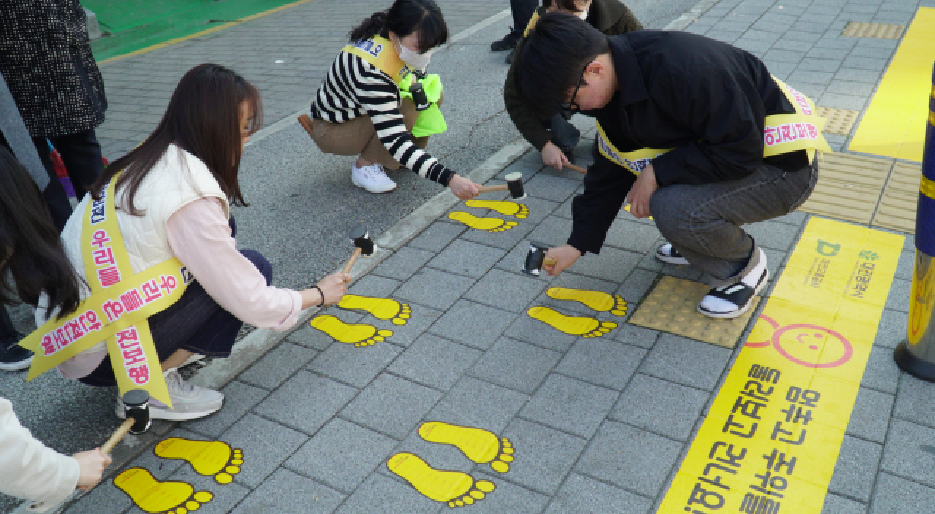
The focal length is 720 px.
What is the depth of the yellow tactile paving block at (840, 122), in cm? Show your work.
Opposite edges: (816, 109), (859, 114)
Actual span ≈ 25.7 cm
Span in the image = √((859 − 816)² + (114 − 109)²) = 43 px
Depth = focal length × actual span / span in the image = 720 × 25.7 / 43 = 430.3 cm
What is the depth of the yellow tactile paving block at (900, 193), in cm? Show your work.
Opposite edges: (907, 162), (892, 229)
Actual span ≈ 32.8 cm
Span in the image = √((907 − 892)² + (229 − 162)²) = 69 px
Depth = focal length × actual span / span in the image = 720 × 32.8 / 69 = 342.3 cm
